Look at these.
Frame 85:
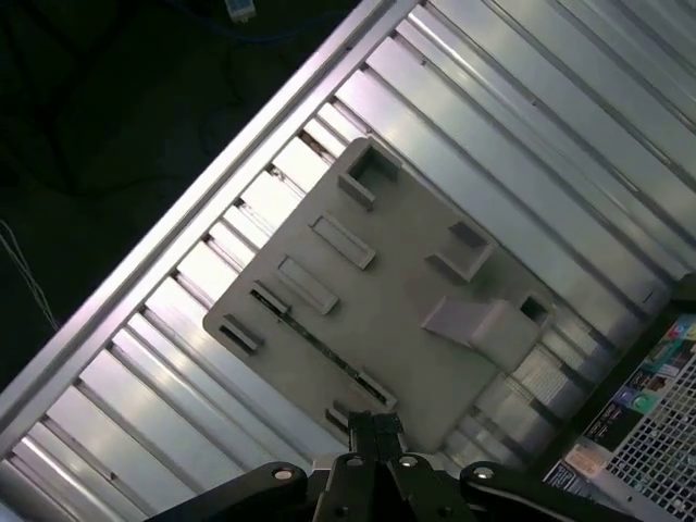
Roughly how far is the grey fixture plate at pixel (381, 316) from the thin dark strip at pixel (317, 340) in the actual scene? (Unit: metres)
About 0.056 m.

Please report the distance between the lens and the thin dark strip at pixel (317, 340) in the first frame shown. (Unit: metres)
About 0.346 m.

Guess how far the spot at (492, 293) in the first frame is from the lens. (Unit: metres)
About 0.355 m.

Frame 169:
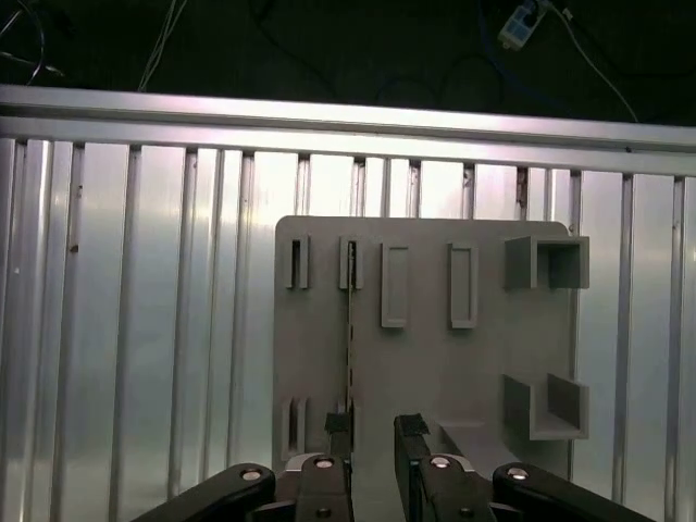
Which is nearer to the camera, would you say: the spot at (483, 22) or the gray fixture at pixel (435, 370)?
The gray fixture at pixel (435, 370).

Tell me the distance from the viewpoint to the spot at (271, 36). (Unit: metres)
About 1.123 m.

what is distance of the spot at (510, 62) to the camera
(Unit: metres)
About 1.140 m.

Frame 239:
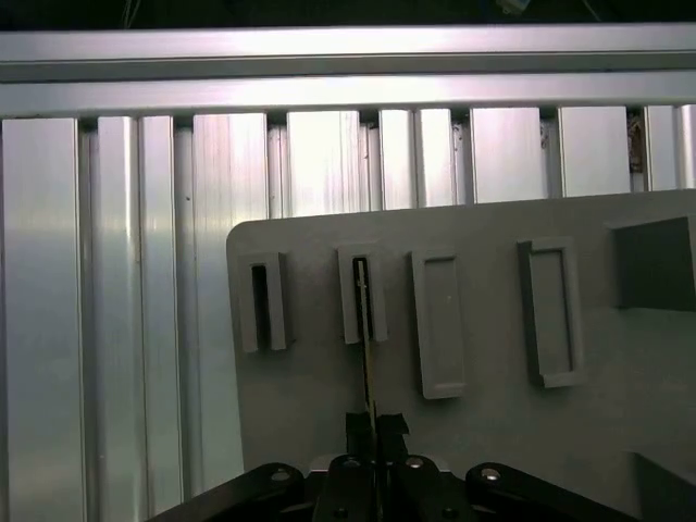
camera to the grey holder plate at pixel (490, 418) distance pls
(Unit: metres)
About 0.173 m.

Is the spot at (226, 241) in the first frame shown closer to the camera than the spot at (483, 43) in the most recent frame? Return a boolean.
False

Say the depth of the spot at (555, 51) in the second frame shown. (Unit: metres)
About 1.147 m.

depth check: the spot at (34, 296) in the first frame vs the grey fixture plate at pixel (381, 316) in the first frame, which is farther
The spot at (34, 296) in the first frame.

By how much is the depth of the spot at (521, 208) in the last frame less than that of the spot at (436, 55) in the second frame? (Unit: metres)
0.955 m.

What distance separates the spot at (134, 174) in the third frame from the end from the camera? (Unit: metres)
About 1.153 m.

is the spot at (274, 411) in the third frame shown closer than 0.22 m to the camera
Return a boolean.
True

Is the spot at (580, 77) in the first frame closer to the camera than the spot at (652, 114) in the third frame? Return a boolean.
False

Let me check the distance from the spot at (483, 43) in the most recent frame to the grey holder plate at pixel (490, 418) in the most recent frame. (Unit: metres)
About 0.159 m.

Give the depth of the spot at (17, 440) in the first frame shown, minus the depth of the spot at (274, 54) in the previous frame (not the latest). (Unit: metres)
-0.778 m.

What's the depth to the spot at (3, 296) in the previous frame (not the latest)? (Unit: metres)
About 0.293 m.

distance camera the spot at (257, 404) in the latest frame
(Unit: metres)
About 0.172 m.

